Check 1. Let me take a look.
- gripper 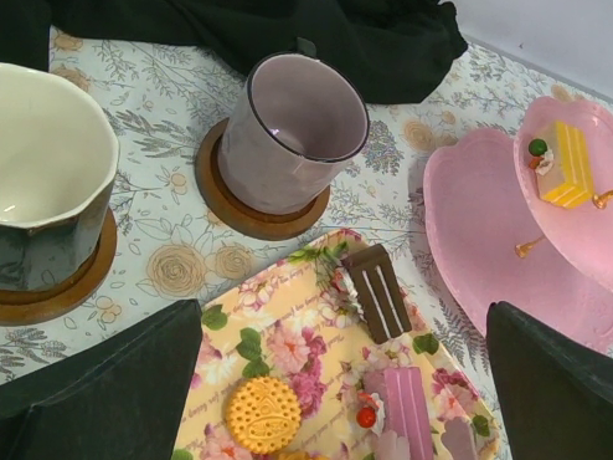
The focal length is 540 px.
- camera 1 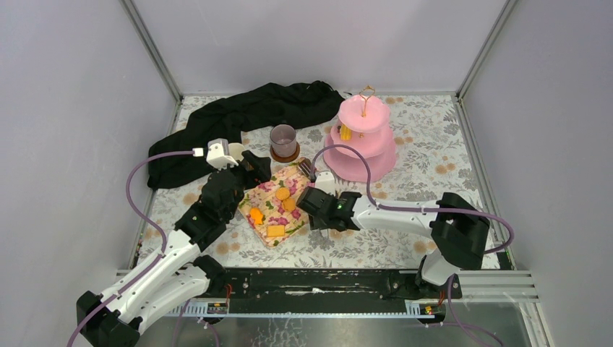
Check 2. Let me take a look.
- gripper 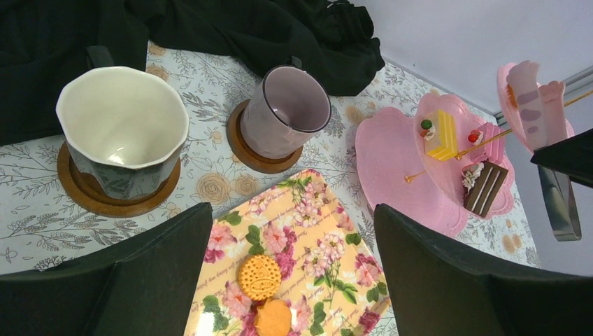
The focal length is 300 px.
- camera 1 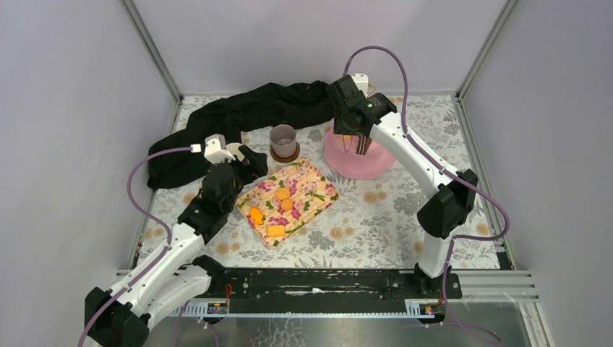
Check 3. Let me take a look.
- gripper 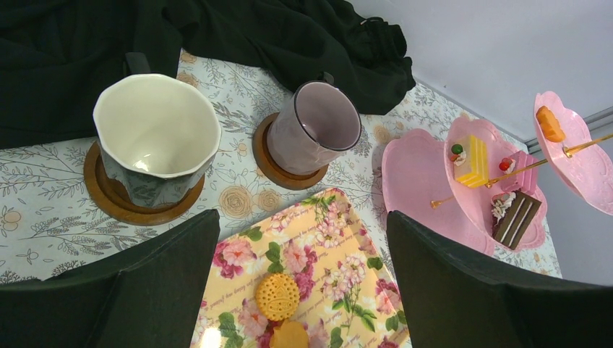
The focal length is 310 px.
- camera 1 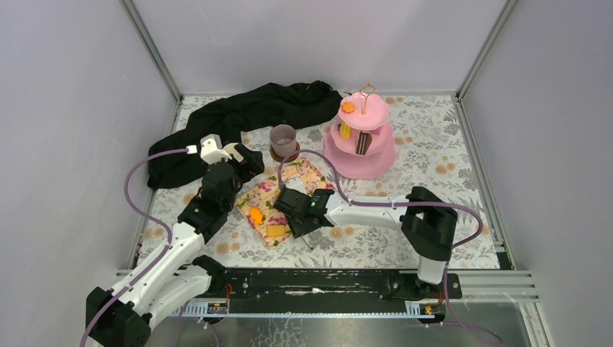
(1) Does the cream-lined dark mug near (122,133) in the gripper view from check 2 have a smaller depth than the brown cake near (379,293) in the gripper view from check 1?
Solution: Yep
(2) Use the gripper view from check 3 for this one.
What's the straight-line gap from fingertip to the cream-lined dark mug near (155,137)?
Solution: 21.2 cm
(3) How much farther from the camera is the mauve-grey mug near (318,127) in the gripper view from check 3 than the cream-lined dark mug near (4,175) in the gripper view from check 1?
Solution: 11.4 cm
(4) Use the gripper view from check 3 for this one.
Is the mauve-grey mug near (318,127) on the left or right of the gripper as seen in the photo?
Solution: Right
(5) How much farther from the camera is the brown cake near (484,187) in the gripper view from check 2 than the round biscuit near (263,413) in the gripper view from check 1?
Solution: 5.8 cm
